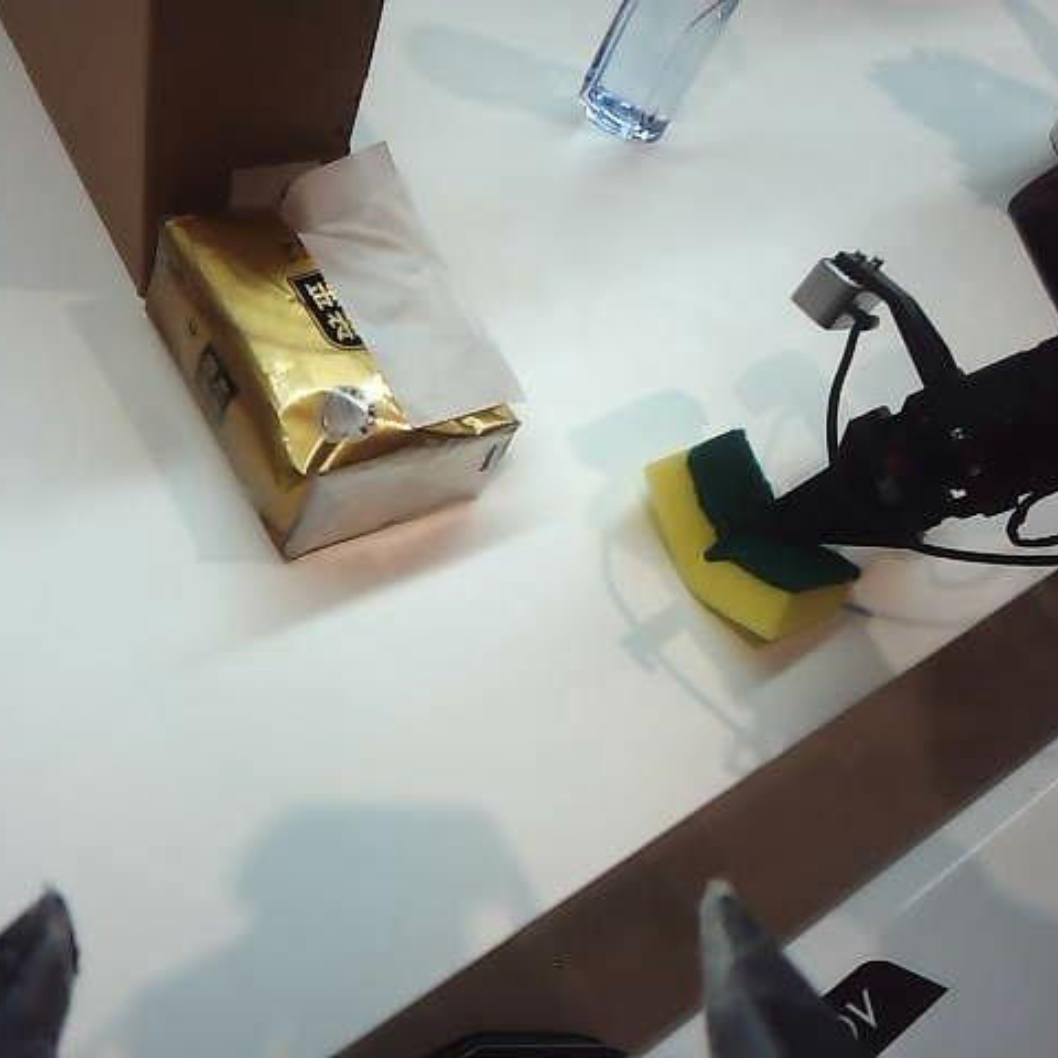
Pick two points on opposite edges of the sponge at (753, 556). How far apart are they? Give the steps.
True size ≈ 10.1 cm
Edges: (669, 457), (812, 625)
Size in the image = √((812 − 669)² + (625 − 457)²) = 221 px
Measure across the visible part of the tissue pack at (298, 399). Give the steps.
True size ≈ 15.1 cm
Edges: (152, 277), (431, 510)
Size in the image = √((431 − 152)² + (510 − 277)²) = 363 px
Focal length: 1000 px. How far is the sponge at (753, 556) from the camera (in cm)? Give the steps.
Distance = focal length × true size / size in the image = 1000 × 10.1 / 221 = 45.7 cm
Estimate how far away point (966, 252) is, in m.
0.71
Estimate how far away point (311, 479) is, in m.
0.36
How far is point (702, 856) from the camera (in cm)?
39.8
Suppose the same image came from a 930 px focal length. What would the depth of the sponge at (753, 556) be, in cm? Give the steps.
Distance = focal length × true size / size in the image = 930 × 10.1 / 221 = 42.5 cm
